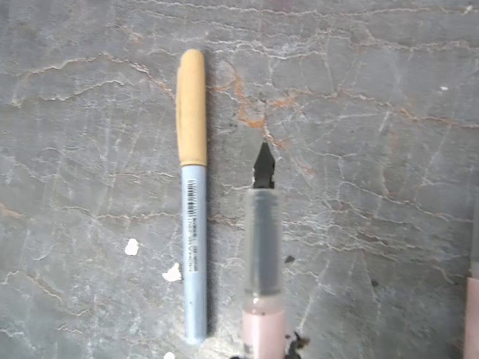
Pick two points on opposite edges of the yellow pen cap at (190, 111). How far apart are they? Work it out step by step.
Physical size: about 5.8 cm
Edges: (189, 49), (192, 164)
Size in the image = sqrt((192 - 189)^2 + (164 - 49)^2) = 115 px
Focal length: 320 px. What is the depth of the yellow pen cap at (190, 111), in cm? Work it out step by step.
Depth = focal length * physical size / size in the image = 320 * 5.8 / 115 = 16.1 cm
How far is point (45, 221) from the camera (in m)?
0.200
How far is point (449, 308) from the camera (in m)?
0.125
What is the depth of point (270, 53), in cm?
16.5
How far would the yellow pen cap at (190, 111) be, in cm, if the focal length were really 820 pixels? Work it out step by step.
Depth = focal length * physical size / size in the image = 820 * 5.8 / 115 = 41.4 cm
